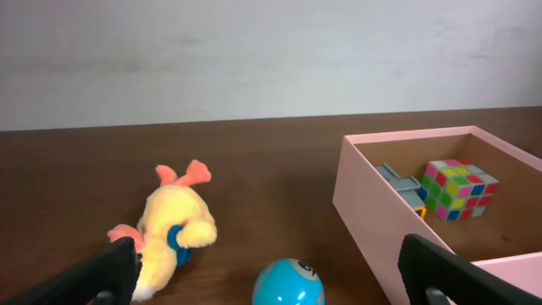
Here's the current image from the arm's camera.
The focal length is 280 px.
the colourful puzzle cube located at column 458, row 189 offset from gripper (L/R) (centimeters; use signs: + is right) = +22
forward TCP travel left to the box located at column 495, row 240 (centimeters) = 18
gripper advance needed to reach the colourful puzzle cube located at column 458, row 189 (centimeters) = 21
side offset from the jaws to the box located at column 495, row 240 (centimeters; positive means right) = +27
